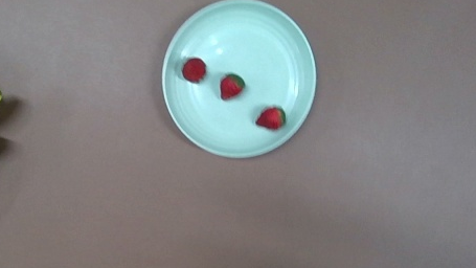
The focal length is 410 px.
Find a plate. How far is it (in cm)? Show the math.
Pixel: (245, 37)
Edges: (162, 77), (315, 77)
Size in pixels = 315 - 162 = 153 px
Real size: about 19.8 cm
Distance = focal length * real size / size in pixels = 410 * 19.8 / 153 = 53.1 cm
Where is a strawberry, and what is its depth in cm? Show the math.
Pixel: (273, 117)
Edges: (257, 118), (285, 118)
Size in pixels = 285 - 257 = 28 px
Real size: about 3.5 cm
Distance = focal length * real size / size in pixels = 410 * 3.5 / 28 = 51.2 cm
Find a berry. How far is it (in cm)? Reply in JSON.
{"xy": [194, 70], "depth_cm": 51.9}
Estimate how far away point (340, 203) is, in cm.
57.7
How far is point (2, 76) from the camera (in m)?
0.549
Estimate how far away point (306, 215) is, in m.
0.580
